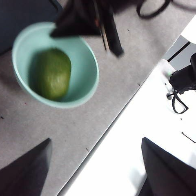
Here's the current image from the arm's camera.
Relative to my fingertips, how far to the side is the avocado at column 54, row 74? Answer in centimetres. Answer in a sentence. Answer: For the fingers to line up with the avocado at column 54, row 74, the hand should shift 6.5 cm to the left.
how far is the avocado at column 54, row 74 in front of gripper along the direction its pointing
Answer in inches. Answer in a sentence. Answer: Along where the gripper points, the separation between its tips and the avocado at column 54, row 74 is 6.4 in.
